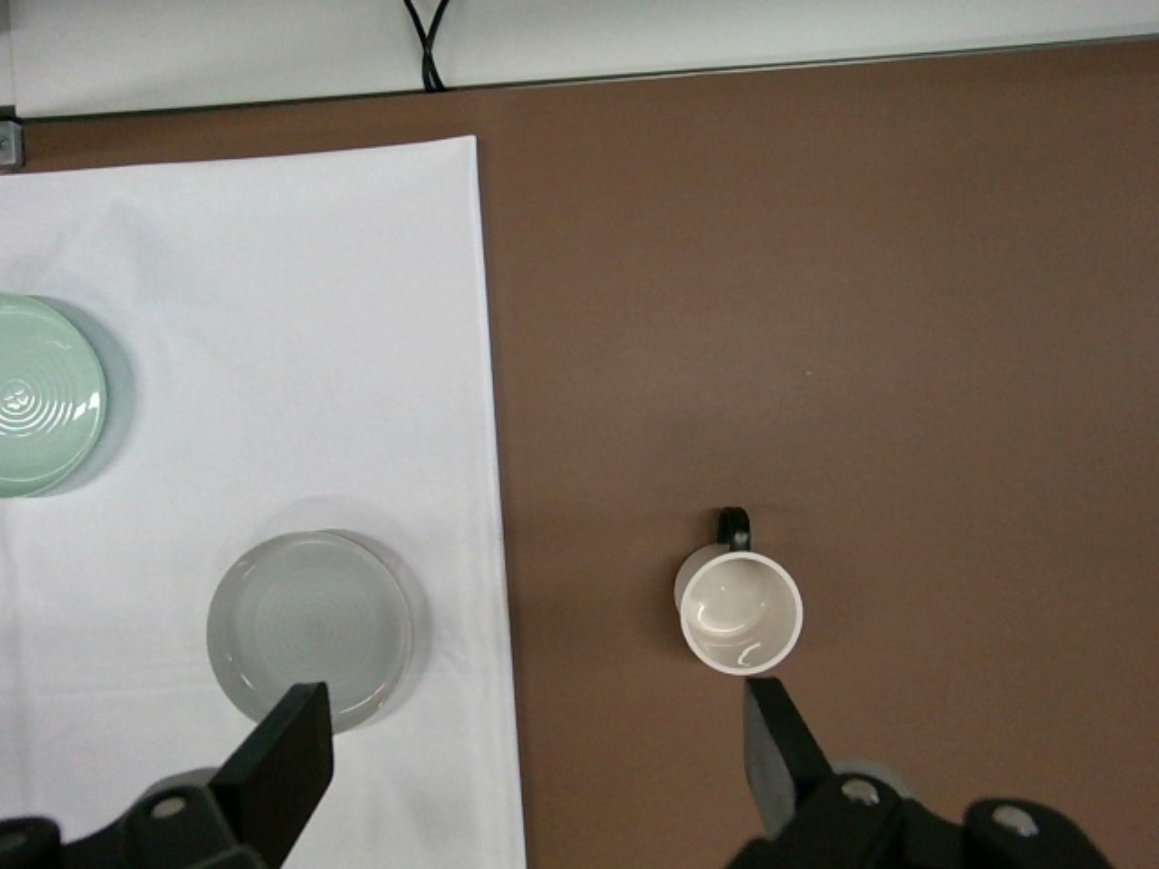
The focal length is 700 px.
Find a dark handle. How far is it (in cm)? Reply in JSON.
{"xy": [734, 533], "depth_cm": 58.8}
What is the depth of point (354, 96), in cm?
64.1
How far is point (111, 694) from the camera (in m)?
0.649
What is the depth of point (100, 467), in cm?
64.9
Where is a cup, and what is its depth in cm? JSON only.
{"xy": [737, 601], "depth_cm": 62.4}
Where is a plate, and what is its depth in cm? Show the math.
Pixel: (55, 397)
Opposite edges: (53, 310), (53, 484)
Span in pixels = 484 − 310 = 174 px
Real span ≈ 15.9 cm
Depth = focal length × real span ÷ span in pixels = 700 × 15.9 ÷ 174 = 64.0 cm
